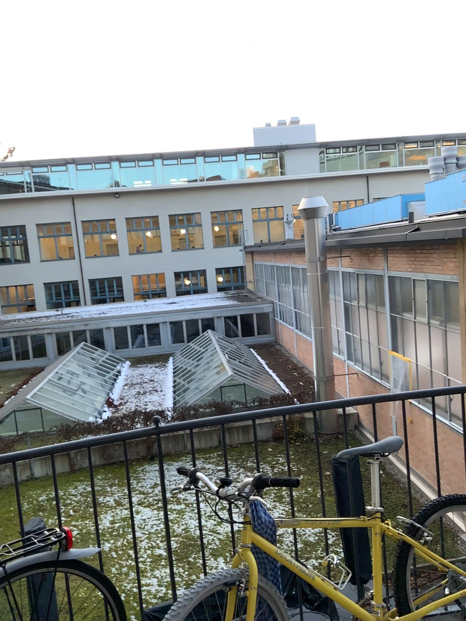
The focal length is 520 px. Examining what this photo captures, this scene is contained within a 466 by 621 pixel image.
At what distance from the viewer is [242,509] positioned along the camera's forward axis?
1830 millimetres

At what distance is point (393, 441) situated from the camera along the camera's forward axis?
2055mm

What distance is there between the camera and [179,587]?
75.7 inches

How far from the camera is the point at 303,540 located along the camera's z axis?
6.88 feet

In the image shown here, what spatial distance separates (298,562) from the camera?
202 centimetres

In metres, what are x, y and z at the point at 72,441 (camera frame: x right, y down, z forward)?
(-0.57, 0.50, 1.87)

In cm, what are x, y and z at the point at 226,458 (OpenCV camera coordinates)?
(-3, 65, 217)

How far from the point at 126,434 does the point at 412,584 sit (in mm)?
1207

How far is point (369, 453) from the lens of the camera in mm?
2021

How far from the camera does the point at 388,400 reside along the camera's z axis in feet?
7.03

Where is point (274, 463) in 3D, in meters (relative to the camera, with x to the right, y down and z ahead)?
(0.18, 0.70, 2.26)

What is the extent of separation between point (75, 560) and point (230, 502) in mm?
589

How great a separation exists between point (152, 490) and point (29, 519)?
448mm

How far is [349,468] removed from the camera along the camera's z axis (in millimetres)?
2006

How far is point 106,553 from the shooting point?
6.30ft
